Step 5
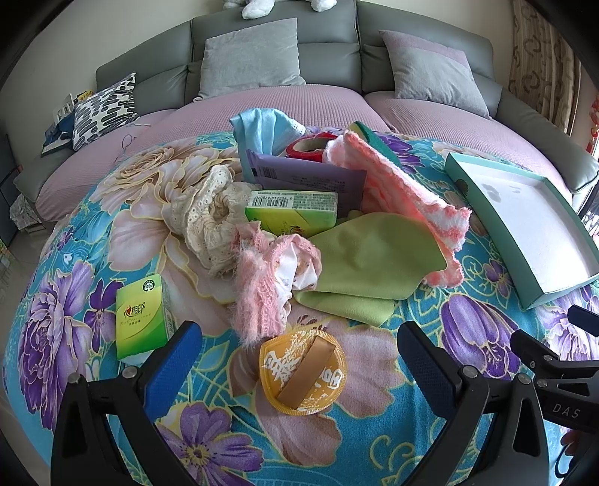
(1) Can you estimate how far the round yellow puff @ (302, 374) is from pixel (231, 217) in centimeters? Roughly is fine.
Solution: around 13 centimeters
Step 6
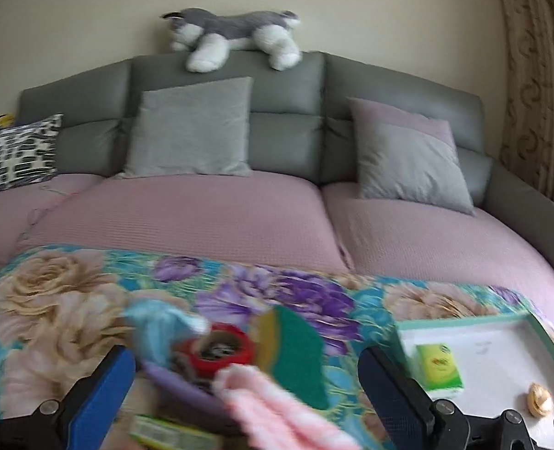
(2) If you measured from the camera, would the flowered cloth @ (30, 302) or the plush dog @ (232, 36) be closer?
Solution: the flowered cloth
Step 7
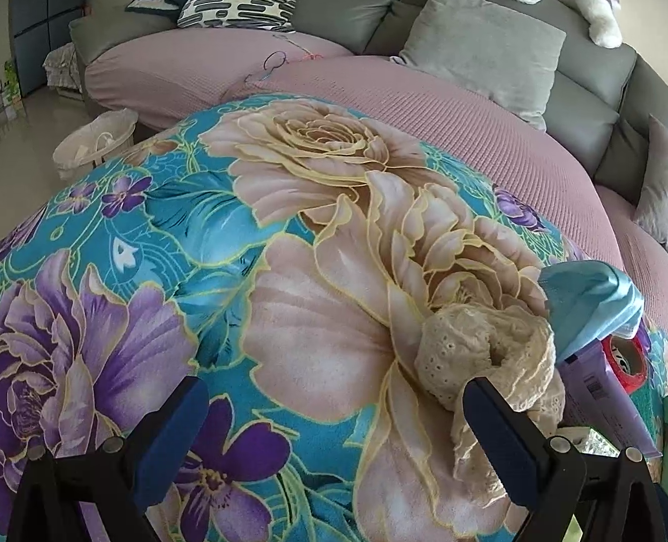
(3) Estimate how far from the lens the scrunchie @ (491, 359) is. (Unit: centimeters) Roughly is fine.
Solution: around 14 centimeters
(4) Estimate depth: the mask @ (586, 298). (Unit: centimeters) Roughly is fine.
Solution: around 13 centimeters
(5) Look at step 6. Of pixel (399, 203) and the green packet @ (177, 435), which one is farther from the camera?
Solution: pixel (399, 203)
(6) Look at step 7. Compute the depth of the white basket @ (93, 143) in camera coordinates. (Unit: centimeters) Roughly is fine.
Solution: around 57 centimeters
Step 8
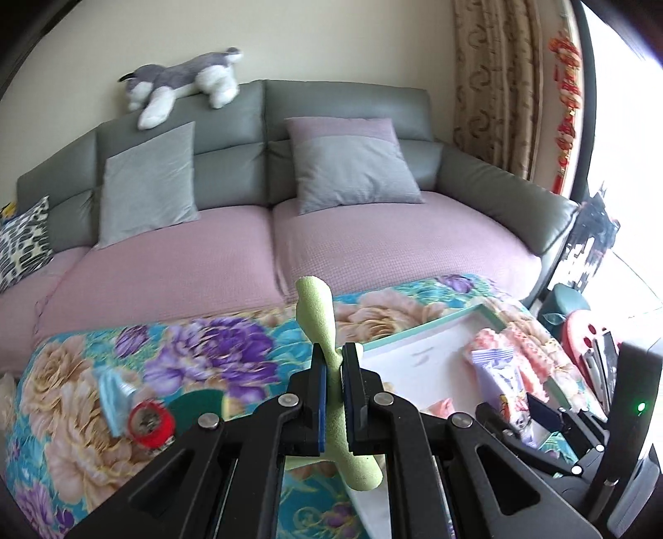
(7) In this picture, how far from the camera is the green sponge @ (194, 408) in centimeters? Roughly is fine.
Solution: around 23 centimeters
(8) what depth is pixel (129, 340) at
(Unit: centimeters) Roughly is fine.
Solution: around 32 centimeters
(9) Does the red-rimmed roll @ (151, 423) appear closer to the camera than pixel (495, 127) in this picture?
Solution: yes
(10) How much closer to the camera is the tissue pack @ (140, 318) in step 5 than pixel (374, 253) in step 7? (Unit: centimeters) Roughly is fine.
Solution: 7 centimeters
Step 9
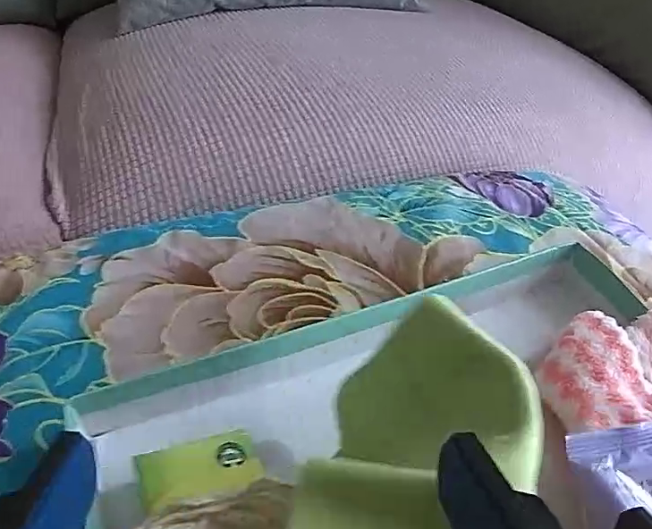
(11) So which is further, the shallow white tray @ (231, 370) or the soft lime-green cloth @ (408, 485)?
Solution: the shallow white tray
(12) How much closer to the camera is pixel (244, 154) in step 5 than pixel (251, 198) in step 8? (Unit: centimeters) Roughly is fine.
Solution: 64 centimeters
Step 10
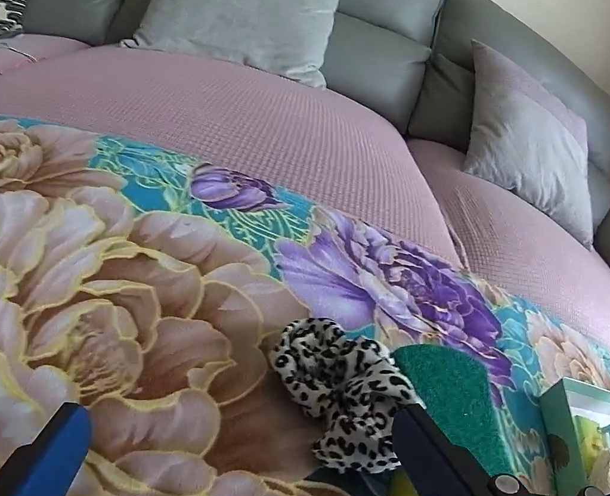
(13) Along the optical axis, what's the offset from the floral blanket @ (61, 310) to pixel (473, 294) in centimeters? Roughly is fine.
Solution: around 16 centimeters
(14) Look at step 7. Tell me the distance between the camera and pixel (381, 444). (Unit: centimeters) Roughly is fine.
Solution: around 14 centimeters
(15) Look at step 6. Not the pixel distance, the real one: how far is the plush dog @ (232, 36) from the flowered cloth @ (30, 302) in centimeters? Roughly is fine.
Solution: around 111 centimeters
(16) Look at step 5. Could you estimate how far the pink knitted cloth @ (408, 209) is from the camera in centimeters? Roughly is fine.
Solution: around 13 centimeters
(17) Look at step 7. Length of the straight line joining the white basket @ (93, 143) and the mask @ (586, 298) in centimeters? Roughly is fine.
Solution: around 94 centimeters
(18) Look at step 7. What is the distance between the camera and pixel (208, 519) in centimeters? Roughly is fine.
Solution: around 10 centimeters
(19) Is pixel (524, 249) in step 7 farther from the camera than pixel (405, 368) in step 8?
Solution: no
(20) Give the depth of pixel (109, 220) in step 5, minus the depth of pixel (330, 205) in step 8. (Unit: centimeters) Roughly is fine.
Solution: -50 centimeters
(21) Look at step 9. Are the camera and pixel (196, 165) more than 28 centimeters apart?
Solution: yes
